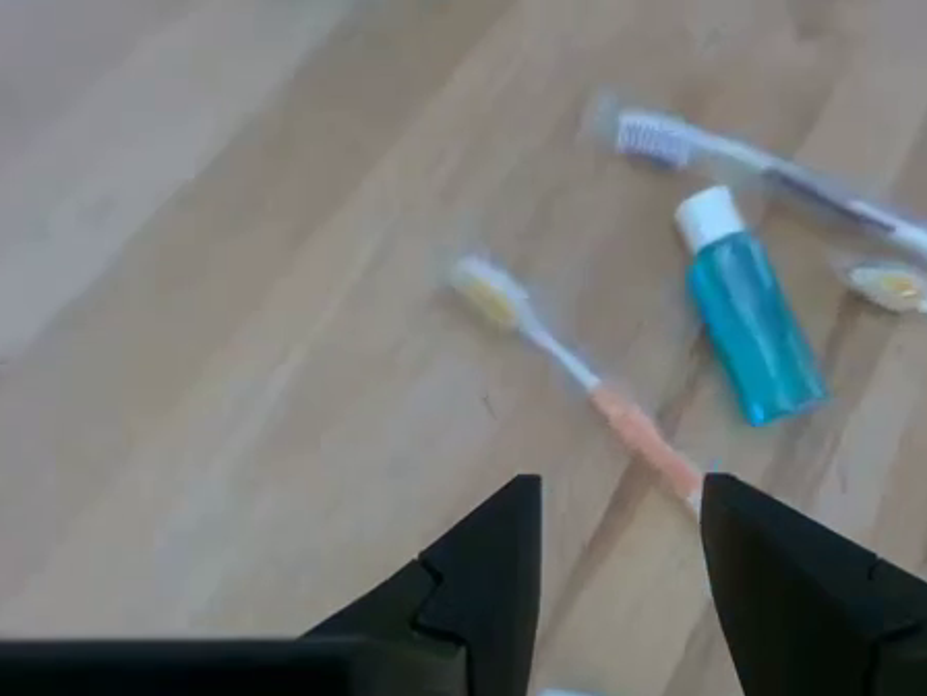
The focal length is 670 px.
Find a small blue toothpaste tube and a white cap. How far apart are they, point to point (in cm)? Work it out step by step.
Small blue toothpaste tube: at (756, 334), depth: about 24.9 cm
White cap: at (710, 220), depth: about 25.8 cm
Offset across the image: about 4.7 cm
Depth offset = 25.8 - 24.9 = 0.9 cm
Straight-line distance = sqrt(offset across the image^2 + depth offset^2) = sqrt(4.7^2 + 0.9^2) = 4.8 cm
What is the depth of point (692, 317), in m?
0.265
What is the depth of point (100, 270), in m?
0.220
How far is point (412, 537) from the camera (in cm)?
22.1
